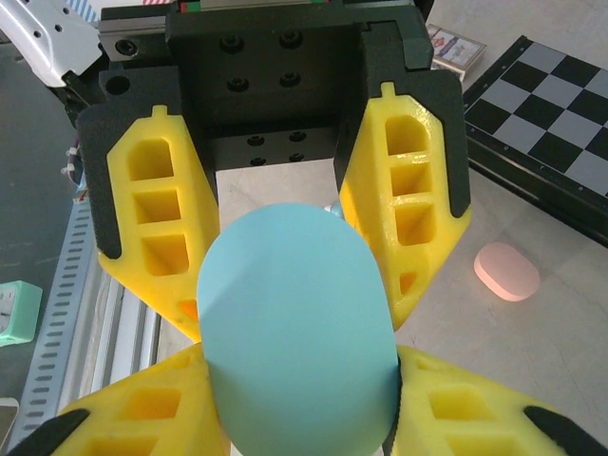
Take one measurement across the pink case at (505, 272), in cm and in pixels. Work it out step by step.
Actual size ≈ 4.4 cm
Opposite edges: (489, 289), (522, 256)
Apparent size = √((522 - 489)² + (289 - 256)²) = 47 px
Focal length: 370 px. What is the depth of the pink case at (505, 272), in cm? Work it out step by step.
Distance = focal length · actual size / apparent size = 370 · 4.4 / 47 = 34.6 cm
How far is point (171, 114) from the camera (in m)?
0.090
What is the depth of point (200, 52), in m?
0.101
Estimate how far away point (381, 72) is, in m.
0.097
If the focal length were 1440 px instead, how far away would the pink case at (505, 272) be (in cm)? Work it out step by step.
Distance = focal length · actual size / apparent size = 1440 · 4.4 / 47 = 134.8 cm
